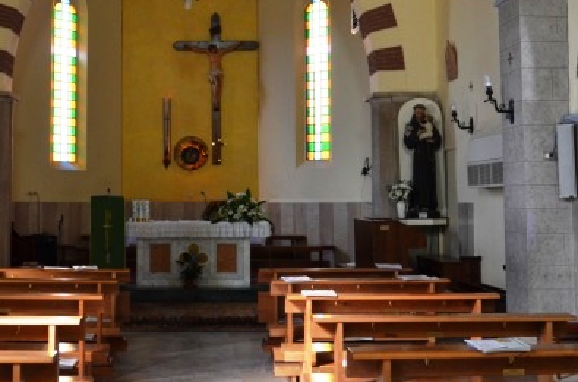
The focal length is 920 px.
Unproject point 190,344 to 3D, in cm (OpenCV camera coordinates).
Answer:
(-104, 162, 973)

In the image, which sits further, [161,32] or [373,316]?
[161,32]

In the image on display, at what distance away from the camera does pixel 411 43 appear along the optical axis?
13.1m

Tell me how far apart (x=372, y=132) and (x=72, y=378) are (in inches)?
311

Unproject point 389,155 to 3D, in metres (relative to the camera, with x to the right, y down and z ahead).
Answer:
(1.39, -0.49, 12.95)

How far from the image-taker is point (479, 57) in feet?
37.1

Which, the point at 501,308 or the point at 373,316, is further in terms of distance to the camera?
the point at 501,308

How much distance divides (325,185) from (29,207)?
203 inches

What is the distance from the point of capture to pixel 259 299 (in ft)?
29.3

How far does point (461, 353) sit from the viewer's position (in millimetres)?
4357

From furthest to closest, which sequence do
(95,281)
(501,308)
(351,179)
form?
(351,179) → (501,308) → (95,281)

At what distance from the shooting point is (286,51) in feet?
55.8

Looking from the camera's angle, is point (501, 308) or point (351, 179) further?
point (351, 179)

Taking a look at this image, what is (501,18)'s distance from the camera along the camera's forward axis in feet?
30.7

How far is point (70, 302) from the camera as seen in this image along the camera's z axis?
6.71 m

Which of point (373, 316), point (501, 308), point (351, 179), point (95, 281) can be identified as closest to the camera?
point (373, 316)

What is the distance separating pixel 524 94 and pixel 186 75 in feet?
30.7

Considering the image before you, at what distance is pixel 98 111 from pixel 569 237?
32.9 feet

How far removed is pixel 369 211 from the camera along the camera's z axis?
45.5 ft

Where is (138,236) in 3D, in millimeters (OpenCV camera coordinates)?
(-2112, 639, 12813)

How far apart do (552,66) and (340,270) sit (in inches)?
110

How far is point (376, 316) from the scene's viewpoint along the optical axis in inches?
215

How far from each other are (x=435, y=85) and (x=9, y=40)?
19.7ft
